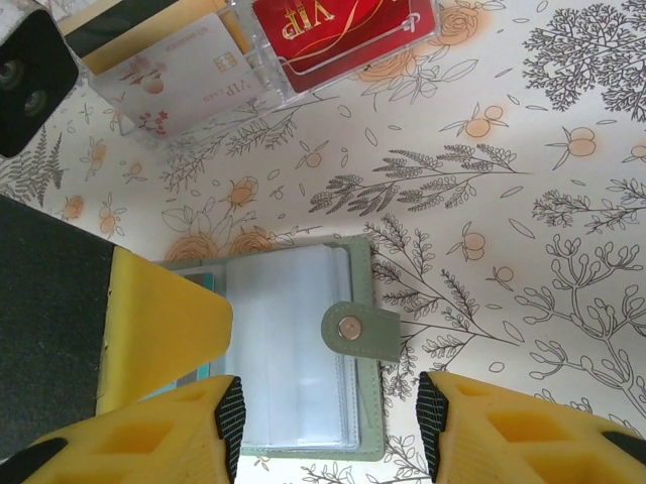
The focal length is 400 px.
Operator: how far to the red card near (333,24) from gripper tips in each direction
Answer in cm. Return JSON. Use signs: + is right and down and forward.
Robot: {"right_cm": 0.4, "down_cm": -8.9, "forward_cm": 17.4}
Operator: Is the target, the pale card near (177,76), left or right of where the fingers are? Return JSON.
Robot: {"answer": "left"}
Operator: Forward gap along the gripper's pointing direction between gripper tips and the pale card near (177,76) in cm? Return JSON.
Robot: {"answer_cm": 18.3}
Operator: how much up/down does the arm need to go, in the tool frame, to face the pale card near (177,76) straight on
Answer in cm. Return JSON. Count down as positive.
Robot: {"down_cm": -6.3}
